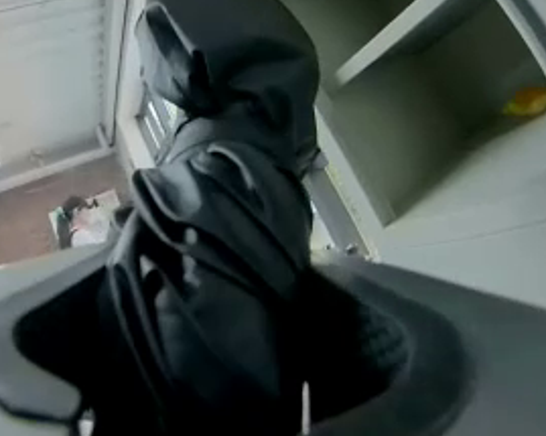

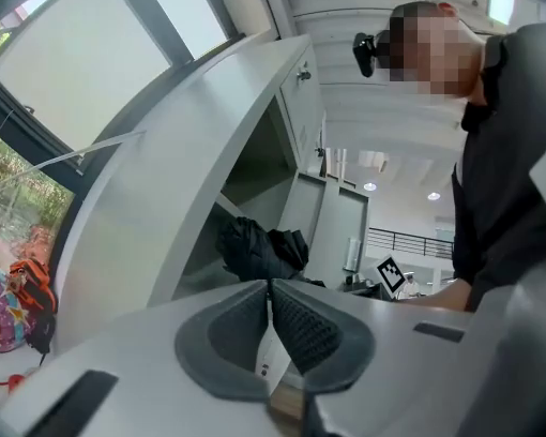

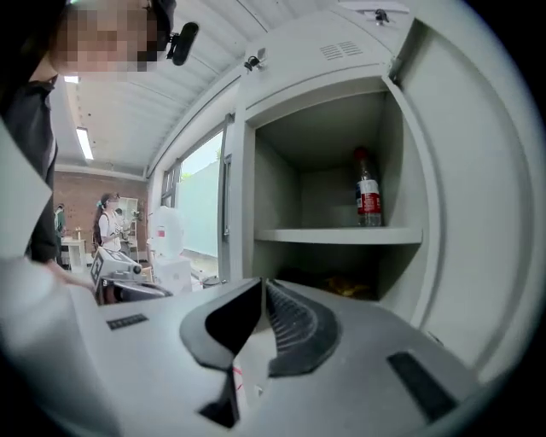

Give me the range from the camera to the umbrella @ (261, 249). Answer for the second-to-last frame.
24.1 cm
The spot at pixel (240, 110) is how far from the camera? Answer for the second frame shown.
22.6 cm
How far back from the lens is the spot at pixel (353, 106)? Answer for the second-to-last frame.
151.9 cm
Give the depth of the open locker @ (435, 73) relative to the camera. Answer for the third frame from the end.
57.0 cm
